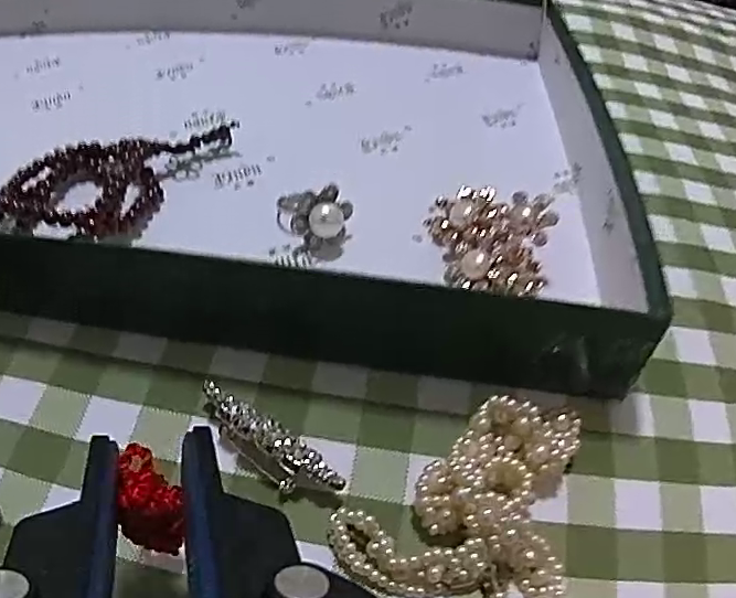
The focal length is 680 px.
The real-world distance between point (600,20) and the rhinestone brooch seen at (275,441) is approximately 33.0 cm.
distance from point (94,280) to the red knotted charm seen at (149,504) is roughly 7.8 cm
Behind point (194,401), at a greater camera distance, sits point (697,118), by 13.8 cm.
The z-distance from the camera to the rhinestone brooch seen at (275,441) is 16.0 cm.
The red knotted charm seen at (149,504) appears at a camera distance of 11.5 cm.
